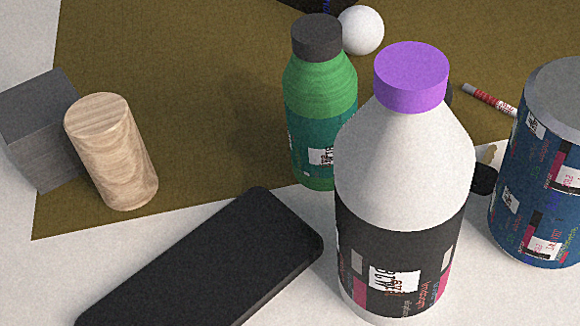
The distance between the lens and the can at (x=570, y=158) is 11.0 inches.
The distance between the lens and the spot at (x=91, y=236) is 15.9 inches.
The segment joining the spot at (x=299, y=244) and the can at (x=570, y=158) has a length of 6.8 inches.
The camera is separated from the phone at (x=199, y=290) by 14.2 inches.
